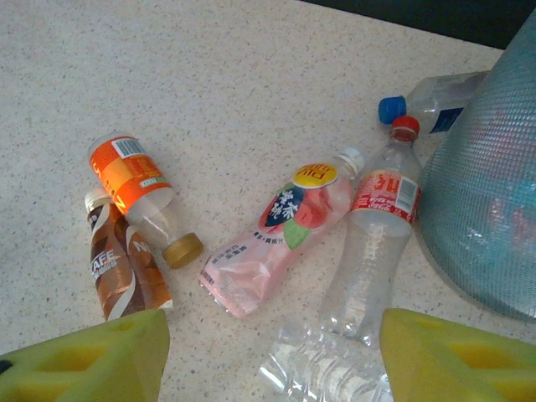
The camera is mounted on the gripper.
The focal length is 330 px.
the blue-capped bottle @ (431, 104) in-plane fingertip correction - 18 centimeters to the right; 1 centimeter up
fingertips to the blue-capped bottle @ (431, 104) along approach axis - 30 centimeters
